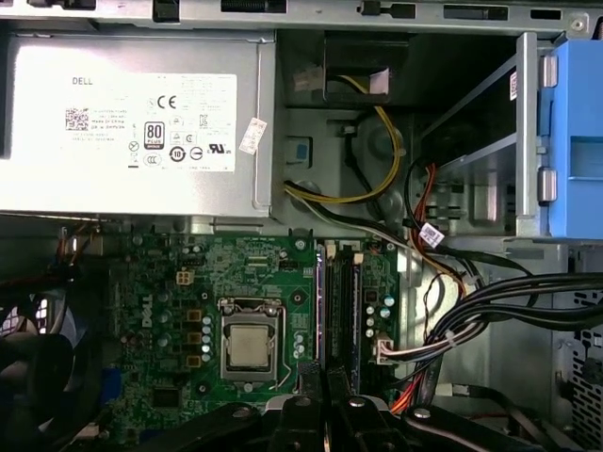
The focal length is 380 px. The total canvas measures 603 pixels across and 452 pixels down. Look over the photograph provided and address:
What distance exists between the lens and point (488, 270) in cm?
25.9

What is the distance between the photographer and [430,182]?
26.2 cm

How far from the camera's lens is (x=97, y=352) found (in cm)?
24.7

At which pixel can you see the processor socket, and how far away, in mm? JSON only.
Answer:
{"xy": [250, 348], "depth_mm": 294}

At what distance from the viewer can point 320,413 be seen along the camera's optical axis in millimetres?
104

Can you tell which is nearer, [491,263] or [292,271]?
[491,263]

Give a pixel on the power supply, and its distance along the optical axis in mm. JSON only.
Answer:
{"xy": [132, 113], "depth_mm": 161}

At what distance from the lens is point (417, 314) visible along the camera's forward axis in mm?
311

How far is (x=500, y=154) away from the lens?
0.638ft

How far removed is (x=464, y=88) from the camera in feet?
0.77

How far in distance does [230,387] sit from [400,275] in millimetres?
165

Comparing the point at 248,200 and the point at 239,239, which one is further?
the point at 239,239

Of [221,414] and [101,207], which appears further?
[101,207]

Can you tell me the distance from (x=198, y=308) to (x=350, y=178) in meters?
0.16

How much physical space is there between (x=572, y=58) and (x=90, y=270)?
0.938ft

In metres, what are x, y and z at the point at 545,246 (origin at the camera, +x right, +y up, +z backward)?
(0.172, -0.011, -0.259)

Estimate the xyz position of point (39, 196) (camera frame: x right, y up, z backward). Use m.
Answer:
(-0.114, 0.015, -0.162)

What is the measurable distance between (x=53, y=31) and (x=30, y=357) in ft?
0.52

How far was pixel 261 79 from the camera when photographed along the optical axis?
0.528 feet
